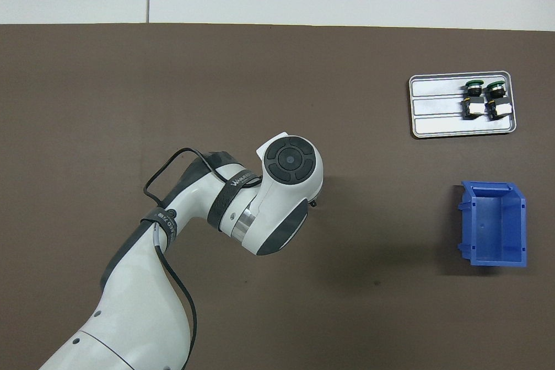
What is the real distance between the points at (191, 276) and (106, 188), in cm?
27.5
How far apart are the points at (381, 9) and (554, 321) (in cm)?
81.0
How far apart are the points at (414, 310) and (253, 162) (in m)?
0.488
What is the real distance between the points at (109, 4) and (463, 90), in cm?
85.4
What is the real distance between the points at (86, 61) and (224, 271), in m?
0.585
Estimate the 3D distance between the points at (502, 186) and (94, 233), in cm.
90.5
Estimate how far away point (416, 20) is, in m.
0.888
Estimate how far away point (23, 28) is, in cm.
88.6
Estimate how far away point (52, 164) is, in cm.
85.2
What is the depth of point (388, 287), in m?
0.839
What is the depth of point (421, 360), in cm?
82.1
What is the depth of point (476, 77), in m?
0.872
